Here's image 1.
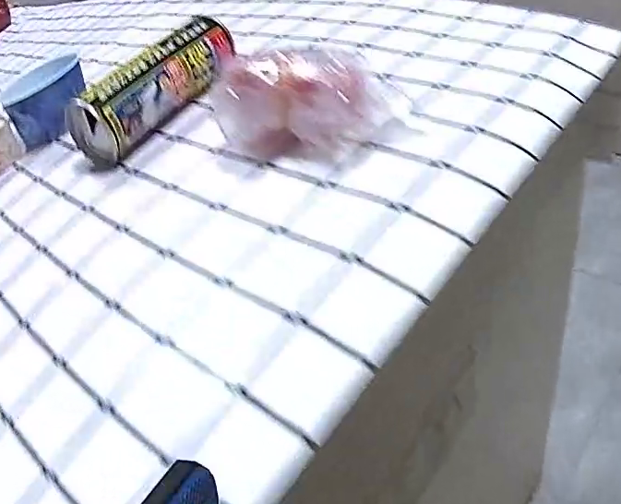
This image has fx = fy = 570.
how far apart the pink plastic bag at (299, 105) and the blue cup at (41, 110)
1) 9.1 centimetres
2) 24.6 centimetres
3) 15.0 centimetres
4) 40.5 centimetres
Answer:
2)
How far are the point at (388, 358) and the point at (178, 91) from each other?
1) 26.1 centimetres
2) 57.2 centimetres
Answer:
1)
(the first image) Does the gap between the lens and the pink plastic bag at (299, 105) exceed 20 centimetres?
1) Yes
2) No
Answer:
1)
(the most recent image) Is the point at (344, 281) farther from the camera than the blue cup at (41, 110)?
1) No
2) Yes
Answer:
1)
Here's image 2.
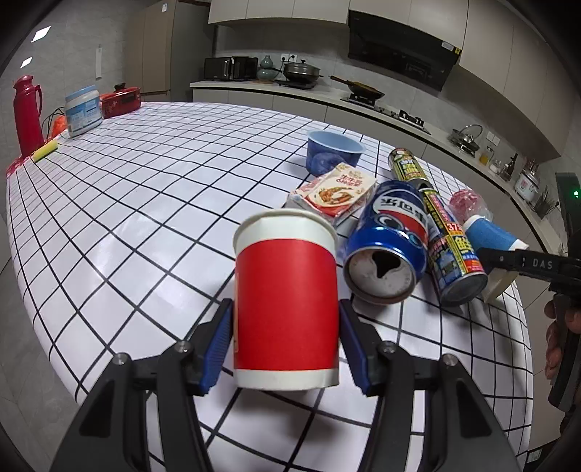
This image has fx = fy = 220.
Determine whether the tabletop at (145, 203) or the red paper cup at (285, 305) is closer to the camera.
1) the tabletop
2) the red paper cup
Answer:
2)
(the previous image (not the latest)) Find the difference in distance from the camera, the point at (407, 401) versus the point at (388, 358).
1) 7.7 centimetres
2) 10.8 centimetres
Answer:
1)
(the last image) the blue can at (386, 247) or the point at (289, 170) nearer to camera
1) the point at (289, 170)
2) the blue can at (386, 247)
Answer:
2)
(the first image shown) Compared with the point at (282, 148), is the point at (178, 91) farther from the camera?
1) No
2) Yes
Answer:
2)
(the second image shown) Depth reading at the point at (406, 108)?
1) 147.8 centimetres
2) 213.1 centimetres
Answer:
1)
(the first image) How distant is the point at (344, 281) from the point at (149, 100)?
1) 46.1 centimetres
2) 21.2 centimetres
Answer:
2)
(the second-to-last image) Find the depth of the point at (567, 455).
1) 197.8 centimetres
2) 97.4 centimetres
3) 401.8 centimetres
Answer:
2)
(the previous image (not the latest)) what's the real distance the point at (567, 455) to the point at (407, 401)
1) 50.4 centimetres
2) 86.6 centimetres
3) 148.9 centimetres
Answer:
2)
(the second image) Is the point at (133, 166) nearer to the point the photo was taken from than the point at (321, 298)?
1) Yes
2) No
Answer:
2)
